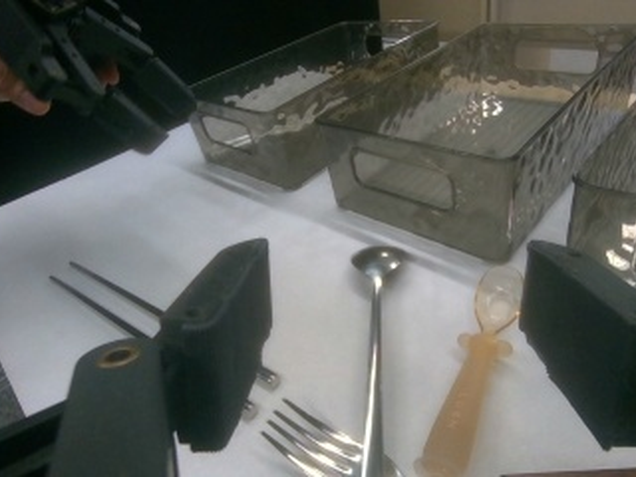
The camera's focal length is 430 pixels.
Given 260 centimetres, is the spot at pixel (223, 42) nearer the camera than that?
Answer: yes
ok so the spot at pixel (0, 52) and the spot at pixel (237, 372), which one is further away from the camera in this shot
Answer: For the spot at pixel (0, 52) versus the spot at pixel (237, 372), the deeper object is the spot at pixel (0, 52).
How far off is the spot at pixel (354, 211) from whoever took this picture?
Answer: Seen from the camera, the spot at pixel (354, 211) lies at a depth of 34.7 centimetres.
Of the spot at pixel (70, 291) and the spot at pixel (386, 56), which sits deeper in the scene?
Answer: As for the spot at pixel (70, 291) and the spot at pixel (386, 56), the farther away is the spot at pixel (386, 56).
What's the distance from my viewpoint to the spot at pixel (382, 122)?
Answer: The spot at pixel (382, 122) lies at roughly 37.3 centimetres from the camera.
